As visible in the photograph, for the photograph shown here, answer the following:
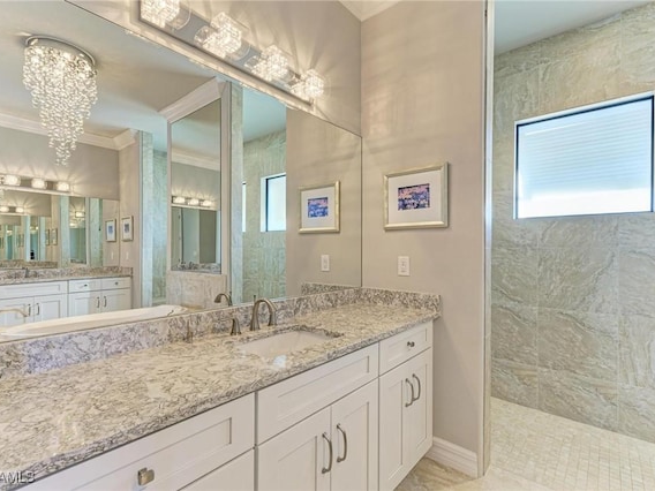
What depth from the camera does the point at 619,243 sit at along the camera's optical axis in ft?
7.61

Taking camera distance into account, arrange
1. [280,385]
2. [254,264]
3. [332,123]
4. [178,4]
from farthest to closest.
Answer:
[332,123]
[254,264]
[178,4]
[280,385]

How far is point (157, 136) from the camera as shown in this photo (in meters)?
1.42

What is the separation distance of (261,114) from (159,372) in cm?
141

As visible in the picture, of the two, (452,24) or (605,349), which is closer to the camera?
(452,24)

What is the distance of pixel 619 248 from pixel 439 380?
1.58 metres

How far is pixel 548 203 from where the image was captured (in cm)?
269

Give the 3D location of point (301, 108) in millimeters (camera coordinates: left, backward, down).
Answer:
(160, -2057, -842)

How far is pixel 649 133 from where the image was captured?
2283 mm

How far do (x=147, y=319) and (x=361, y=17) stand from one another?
7.86ft

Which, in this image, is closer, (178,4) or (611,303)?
(178,4)

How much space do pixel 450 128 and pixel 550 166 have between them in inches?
50.8

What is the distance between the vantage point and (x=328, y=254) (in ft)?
7.49

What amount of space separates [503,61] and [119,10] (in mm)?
2829

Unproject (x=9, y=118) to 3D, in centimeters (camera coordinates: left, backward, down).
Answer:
(100, -104, -40)

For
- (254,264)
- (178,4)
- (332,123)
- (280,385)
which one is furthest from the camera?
(332,123)

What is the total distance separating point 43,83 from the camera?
1.09 metres

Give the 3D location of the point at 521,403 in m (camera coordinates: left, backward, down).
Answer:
(-1.57, -2.72, 1.28)

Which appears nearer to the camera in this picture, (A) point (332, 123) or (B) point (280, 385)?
(B) point (280, 385)

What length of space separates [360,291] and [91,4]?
6.44 ft

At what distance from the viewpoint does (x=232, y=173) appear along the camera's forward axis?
1.73m

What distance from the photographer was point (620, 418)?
2.32m

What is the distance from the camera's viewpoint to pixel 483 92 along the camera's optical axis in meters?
1.86
